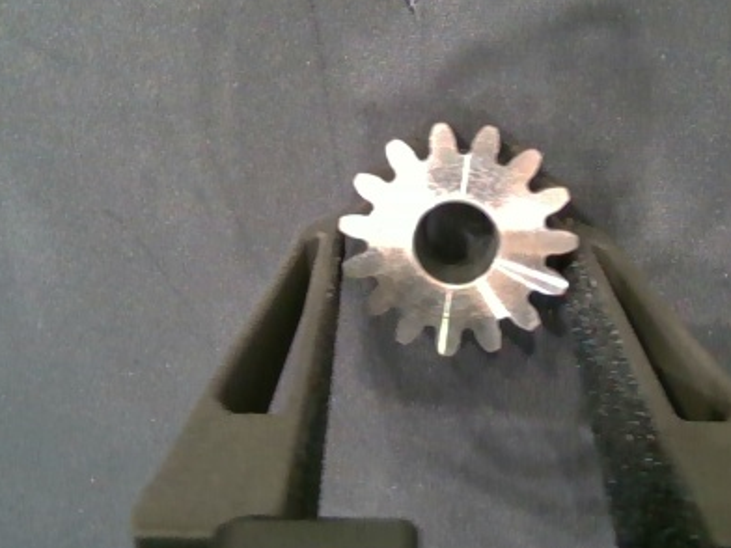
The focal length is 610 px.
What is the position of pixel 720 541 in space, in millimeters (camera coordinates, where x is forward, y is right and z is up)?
(62, 38, -28)

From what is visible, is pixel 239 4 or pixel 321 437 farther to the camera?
pixel 239 4

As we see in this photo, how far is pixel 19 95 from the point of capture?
0.140 m

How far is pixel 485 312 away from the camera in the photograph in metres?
0.115

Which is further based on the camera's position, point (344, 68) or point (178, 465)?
point (344, 68)

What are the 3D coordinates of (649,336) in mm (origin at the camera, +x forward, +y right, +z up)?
(91, 44, -10)

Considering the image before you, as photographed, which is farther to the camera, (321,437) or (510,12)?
(510,12)

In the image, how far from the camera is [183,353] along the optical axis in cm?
14.8

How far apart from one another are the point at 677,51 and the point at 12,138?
147mm

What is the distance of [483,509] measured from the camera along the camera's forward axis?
0.146 metres

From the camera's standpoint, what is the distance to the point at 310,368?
8.4cm

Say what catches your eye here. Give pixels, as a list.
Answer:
- gear (459,239)

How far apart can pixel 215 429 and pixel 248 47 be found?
0.285 feet

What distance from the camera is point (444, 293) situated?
11.5 cm

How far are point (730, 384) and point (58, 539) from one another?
166mm

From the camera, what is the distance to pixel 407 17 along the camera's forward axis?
0.123 metres

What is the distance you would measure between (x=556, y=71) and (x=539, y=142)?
0.015 metres

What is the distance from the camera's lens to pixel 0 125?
0.467ft
